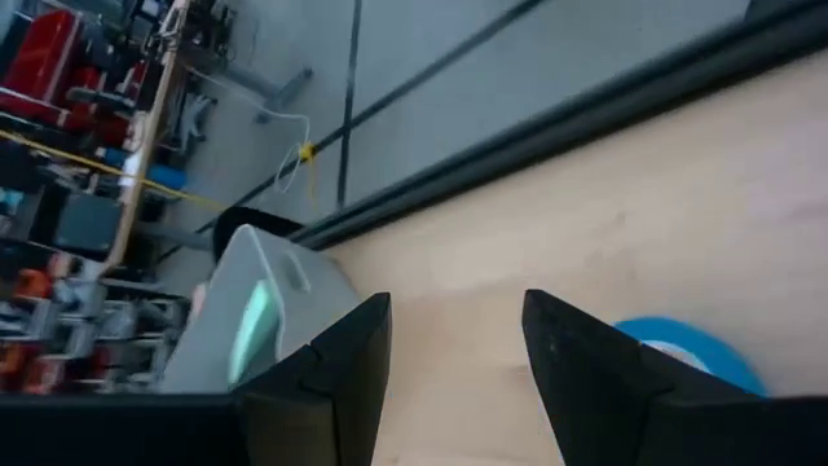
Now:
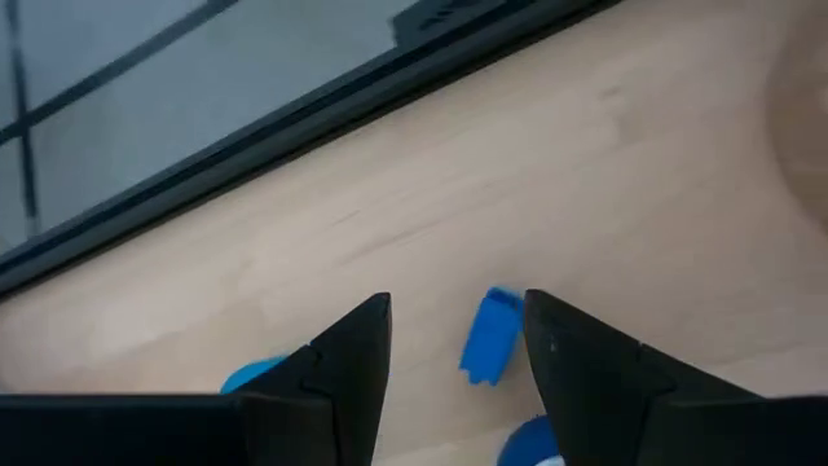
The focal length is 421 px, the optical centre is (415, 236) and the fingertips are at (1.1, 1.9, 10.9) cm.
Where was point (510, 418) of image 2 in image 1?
out of view
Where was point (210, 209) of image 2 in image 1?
[565, 163]
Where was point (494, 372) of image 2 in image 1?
out of view
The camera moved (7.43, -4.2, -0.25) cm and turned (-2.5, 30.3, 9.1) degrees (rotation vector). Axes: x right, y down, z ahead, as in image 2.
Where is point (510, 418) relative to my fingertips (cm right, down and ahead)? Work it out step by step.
In image 1: out of view, so can't triangulate
Estimated depth ~ 18.4 cm
Right of the camera = (x - centre x) * depth / focal length = (510 - 415) * 18.4 / 421 = 4.2 cm
Down from the camera = (y - centre y) * depth / focal length = (418 - 236) * 18.4 / 421 = 8.0 cm
From the fingertips = (right, down, depth) - fingertips = (4.2, 8.0, 18.4) - (1.1, 1.9, 10.9) = (3.1, 6.1, 7.5) cm
Between the fingers? no
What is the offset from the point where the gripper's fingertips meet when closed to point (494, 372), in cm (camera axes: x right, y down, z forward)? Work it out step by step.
In image 1: out of view, so can't triangulate
Estimated depth ~ 17.4 cm
Right of the camera = (x - centre x) * depth / focal length = (494 - 415) * 17.4 / 421 = 3.3 cm
Down from the camera = (y - centre y) * depth / focal length = (372 - 236) * 17.4 / 421 = 5.6 cm
From the fingertips = (right, down, depth) - fingertips = (3.3, 5.6, 17.4) - (1.1, 1.9, 10.9) = (2.2, 3.7, 6.5) cm
Between the fingers? no
